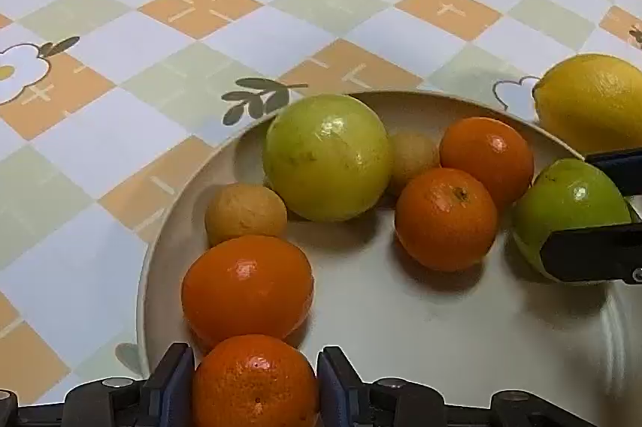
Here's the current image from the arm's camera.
Operator: If a person has spotted the yellow lemon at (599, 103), is looking leftward in the picture the right advice for finding the green apple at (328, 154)?
Robot: yes
Operator: If the photo were rotated a quarter turn clockwise, would the yellow lemon end up nearer the bottom or top?
Robot: bottom
Operator: Reading the image line by line, starting at the top like a page of text, which of the yellow lemon or the tangerine at (252, 387) comes earlier?
Robot: the yellow lemon
